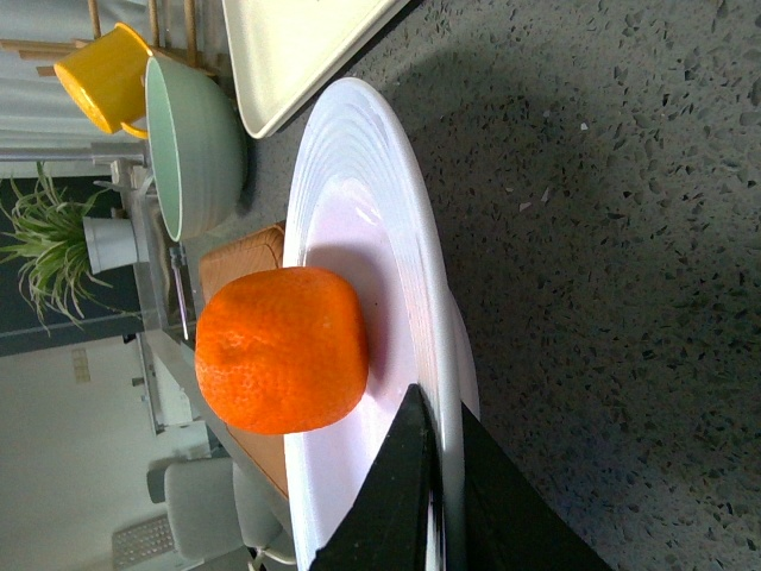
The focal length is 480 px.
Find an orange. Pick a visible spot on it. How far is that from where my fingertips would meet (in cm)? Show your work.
Where the fingertips would meet: at (418, 397), depth ≈ 10.0 cm
Orange: at (282, 350), depth ≈ 15.9 cm
Ahead = object depth − fingertip depth = 15.9 − 10.0 = 5.9 cm
Right of the fingertips ≈ -4.1 cm
Down from the fingertips ≈ -0.3 cm
Total distance = √(ahead² + right² + down²) = √(5.9² + (-4.1)² + (-0.3)²) = 7.2 cm
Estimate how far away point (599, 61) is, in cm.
11.4
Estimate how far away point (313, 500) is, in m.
0.216
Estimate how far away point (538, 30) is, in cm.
12.7
